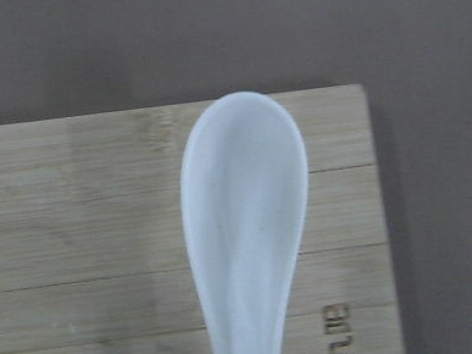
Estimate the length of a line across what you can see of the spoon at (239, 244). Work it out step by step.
Real span ≈ 3.4 cm
Endpoints: (187, 244), (299, 244)
Span in pixels = 299 - 187 = 112 px
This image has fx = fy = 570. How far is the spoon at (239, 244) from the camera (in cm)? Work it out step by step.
Distance from the camera = focal length × real span / span in pixels = 570 × 3.4 / 112 = 17.3 cm
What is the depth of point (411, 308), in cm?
23.2
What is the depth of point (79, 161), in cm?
22.6
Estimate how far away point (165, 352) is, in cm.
21.2
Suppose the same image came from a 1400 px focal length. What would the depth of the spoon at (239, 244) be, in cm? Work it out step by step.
Distance from the camera = focal length × real span / span in pixels = 1400 × 3.4 / 112 = 42.5 cm
